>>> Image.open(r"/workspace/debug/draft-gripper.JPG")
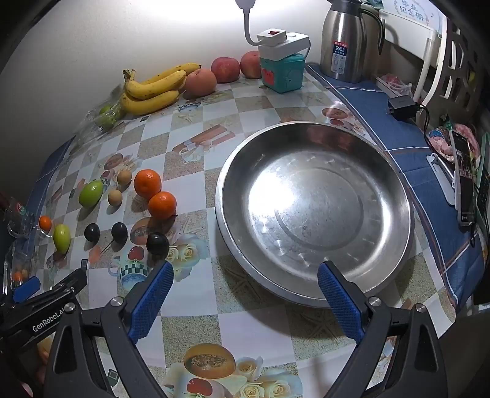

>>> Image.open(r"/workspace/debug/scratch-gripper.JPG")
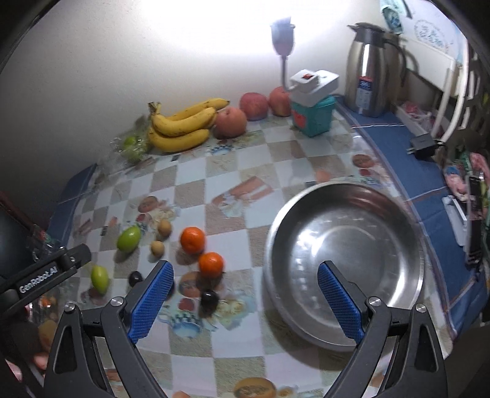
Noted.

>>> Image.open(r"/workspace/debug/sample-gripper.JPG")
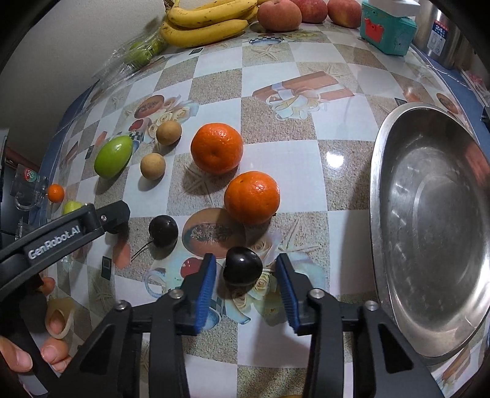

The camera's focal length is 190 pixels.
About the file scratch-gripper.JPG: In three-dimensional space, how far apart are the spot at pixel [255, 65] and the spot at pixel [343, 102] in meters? 0.277
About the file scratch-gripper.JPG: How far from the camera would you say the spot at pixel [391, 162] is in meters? 0.294
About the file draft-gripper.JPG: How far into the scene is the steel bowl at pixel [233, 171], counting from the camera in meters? 0.215
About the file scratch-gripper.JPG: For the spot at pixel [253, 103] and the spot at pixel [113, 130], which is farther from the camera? spot at pixel [113, 130]
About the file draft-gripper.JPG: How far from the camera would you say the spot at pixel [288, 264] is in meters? 0.183
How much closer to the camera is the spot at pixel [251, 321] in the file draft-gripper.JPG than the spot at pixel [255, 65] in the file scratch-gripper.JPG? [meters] 0.228
